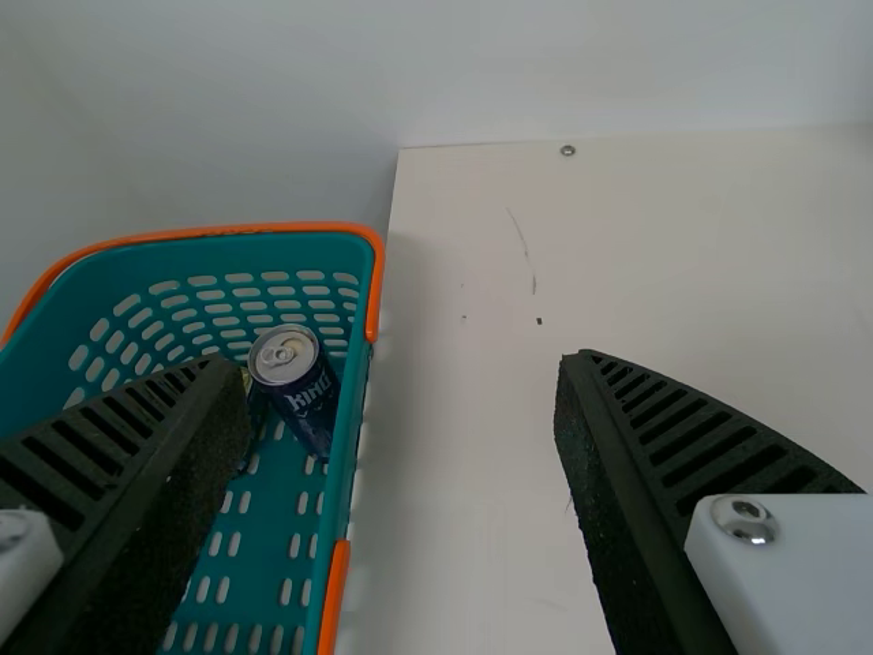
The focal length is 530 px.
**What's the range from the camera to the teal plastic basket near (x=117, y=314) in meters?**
That's 0.465 m.

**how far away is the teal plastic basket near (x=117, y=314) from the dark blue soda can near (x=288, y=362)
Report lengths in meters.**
About 0.187 m.

